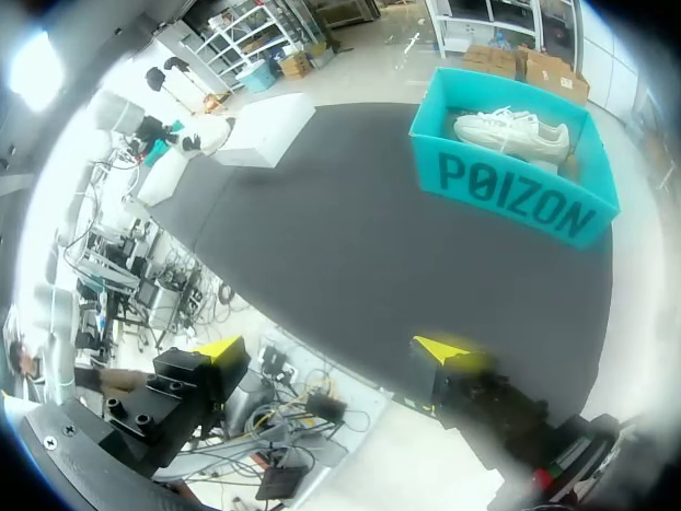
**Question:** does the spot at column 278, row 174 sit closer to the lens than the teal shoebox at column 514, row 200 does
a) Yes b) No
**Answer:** b)

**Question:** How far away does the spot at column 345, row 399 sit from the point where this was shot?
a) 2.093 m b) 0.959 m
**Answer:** b)

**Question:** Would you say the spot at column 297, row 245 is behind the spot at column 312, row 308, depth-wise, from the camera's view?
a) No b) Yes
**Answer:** b)

